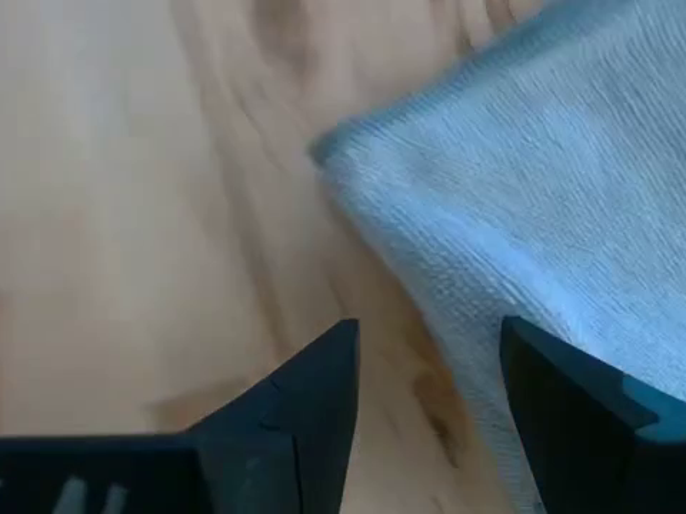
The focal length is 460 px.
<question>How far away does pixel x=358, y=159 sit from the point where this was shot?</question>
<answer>13.1 cm.</answer>
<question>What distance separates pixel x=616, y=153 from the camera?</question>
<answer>13.3 cm.</answer>
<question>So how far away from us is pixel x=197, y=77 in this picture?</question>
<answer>14.4 cm.</answer>
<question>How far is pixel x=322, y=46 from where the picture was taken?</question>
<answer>14.6 cm.</answer>
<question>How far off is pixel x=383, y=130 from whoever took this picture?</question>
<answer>13.5 cm.</answer>
